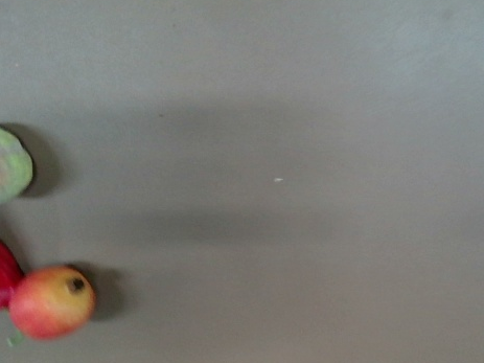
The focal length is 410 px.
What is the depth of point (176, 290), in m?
0.464
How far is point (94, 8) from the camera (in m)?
0.364
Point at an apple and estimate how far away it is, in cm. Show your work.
Pixel: (52, 302)
Edge pixels: (40, 269), (63, 335)
Apparent size = sqrt((63 - 40)^2 + (335 - 269)^2) = 70 px
Physical size: about 7.3 cm
Depth = focal length * physical size / apparent size = 410 * 7.3 / 70 = 42.8 cm
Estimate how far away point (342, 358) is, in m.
0.486
